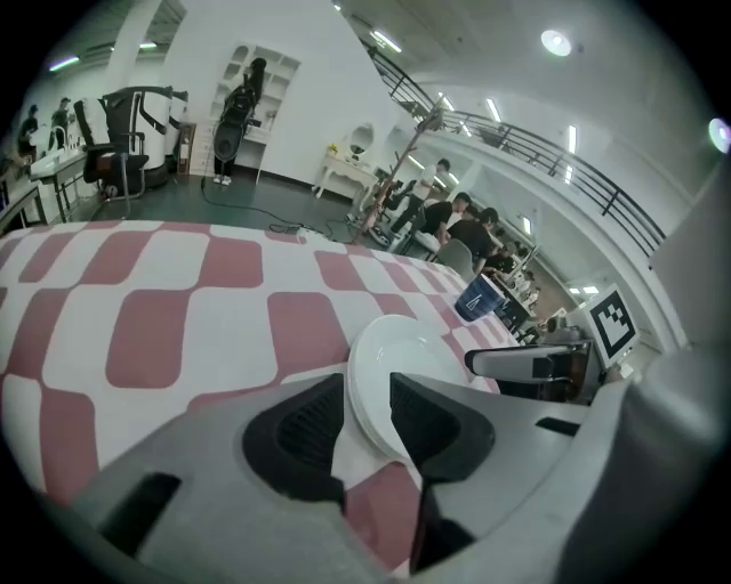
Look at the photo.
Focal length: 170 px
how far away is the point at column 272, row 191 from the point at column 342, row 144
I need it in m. Somewhere around 1.57 metres.
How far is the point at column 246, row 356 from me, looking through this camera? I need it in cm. It's 11 centimetres away.
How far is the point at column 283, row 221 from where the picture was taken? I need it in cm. Depth: 170 centimetres.
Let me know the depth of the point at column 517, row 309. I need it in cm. It's 162 centimetres away.
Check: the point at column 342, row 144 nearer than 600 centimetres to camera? Yes.
